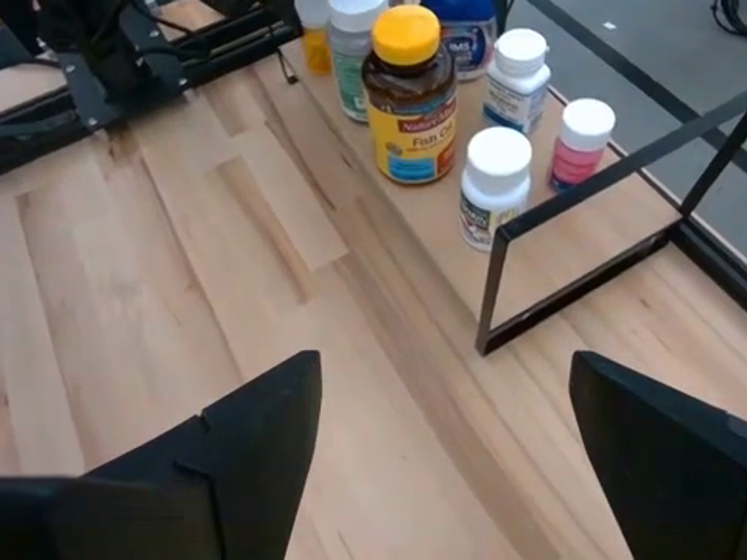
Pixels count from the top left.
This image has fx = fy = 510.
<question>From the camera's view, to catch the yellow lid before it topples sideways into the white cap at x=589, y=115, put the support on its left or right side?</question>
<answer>Right</answer>
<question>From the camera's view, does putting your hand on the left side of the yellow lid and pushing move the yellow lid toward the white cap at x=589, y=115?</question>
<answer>Yes</answer>
